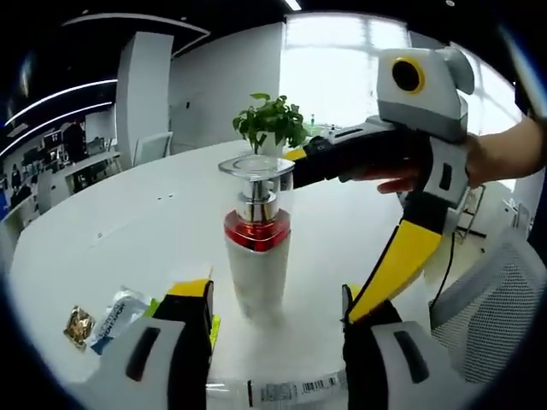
camera range to the potted plant at (272, 124)	77.7 cm
depth to the tall white pump bottle at (256, 256)	10.8 cm
the spot at pixel (360, 84) distance to camera	172.9 cm
the potted plant at (272, 124) to the spot at pixel (149, 105) dist	245.0 cm
the spot at pixel (143, 184) depth value	52.5 cm
the tall white pump bottle at (256, 256) ↔ the spot at pixel (431, 164) distance	12.3 cm
less depth (the spot at pixel (273, 254) vs the spot at pixel (210, 201))	the spot at pixel (273, 254)
farther from lens, the spot at pixel (431, 164) or the spot at pixel (149, 105)	the spot at pixel (149, 105)
